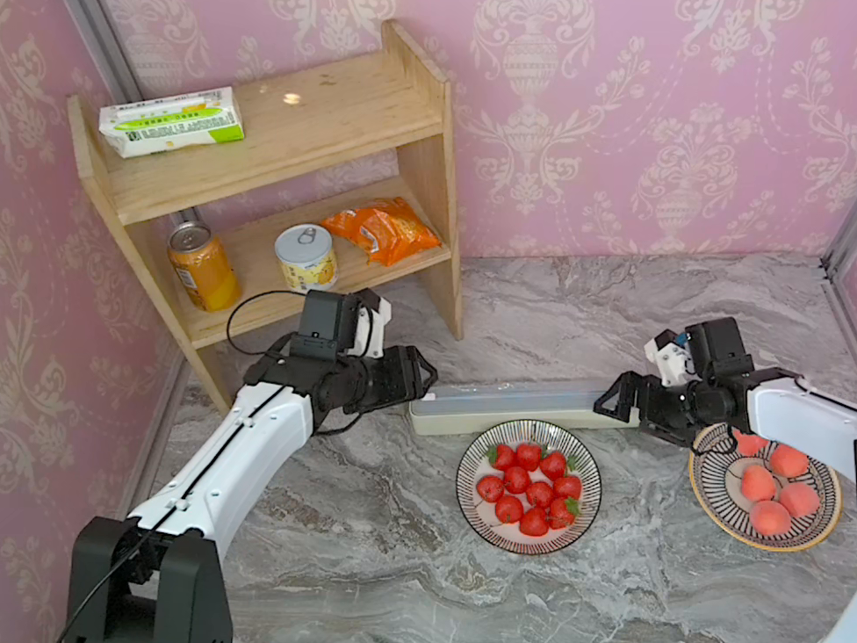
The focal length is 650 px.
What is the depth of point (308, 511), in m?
0.922
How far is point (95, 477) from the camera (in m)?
0.924
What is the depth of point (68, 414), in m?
0.861
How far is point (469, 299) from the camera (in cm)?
118.1
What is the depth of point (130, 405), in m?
0.985
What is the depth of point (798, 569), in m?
0.869
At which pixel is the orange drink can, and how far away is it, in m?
(202, 263), 0.798 m
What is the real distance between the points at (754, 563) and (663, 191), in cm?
61.7
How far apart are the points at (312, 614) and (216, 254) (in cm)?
47.5
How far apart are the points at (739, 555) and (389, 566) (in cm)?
47.3
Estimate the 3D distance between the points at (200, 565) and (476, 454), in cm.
54.5
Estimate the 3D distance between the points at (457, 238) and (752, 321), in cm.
56.0
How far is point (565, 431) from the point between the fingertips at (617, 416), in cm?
8.0
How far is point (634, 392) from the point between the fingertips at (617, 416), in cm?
9.7
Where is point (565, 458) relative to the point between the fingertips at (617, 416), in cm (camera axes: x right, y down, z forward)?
-7.6, 6.0, -0.7
